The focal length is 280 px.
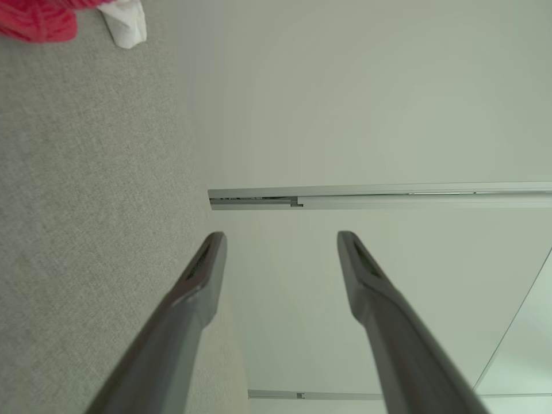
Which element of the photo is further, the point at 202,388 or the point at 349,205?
the point at 349,205

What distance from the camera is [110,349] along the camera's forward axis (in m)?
0.179

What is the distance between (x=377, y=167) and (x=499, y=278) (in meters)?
0.593

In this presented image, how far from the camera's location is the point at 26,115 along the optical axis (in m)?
0.135

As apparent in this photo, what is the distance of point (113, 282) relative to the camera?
7.31 inches

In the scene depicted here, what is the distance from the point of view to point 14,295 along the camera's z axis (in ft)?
0.409

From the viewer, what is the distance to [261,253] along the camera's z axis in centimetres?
86.4

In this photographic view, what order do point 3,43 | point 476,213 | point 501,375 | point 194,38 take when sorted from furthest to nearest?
point 501,375
point 476,213
point 194,38
point 3,43

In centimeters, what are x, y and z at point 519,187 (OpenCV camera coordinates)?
(64.5, -5.4, 70.3)

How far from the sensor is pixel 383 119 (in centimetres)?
66.2

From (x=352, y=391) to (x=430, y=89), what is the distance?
4.041ft

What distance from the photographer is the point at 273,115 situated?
0.673 meters

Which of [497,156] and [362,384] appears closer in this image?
[497,156]

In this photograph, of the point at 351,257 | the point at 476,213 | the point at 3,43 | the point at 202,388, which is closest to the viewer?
the point at 351,257

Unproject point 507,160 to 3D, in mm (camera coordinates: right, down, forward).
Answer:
(590, -121, 684)

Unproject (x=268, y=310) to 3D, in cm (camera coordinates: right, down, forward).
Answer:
(-2.6, 36.4, 97.9)

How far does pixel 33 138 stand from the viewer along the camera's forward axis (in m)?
0.138

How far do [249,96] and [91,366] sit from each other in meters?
0.604

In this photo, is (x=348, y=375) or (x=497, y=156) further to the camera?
(x=348, y=375)

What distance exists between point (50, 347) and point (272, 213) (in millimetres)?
669

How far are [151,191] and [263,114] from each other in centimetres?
48.5

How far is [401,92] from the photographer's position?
24.86 inches

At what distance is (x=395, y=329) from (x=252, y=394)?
1.445 m
